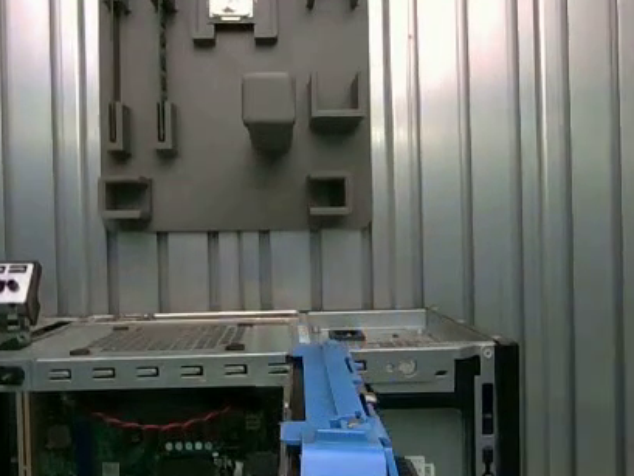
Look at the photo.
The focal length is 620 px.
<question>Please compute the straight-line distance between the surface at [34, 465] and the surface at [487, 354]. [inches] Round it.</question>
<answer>13 in</answer>
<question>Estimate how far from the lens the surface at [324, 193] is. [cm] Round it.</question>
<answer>46 cm</answer>
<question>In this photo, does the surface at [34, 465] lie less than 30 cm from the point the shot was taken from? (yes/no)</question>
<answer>no</answer>
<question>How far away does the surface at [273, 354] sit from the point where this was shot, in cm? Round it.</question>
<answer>30 cm</answer>
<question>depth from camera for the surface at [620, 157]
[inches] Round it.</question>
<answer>19 in</answer>
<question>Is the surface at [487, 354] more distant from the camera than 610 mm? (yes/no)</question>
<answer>no</answer>
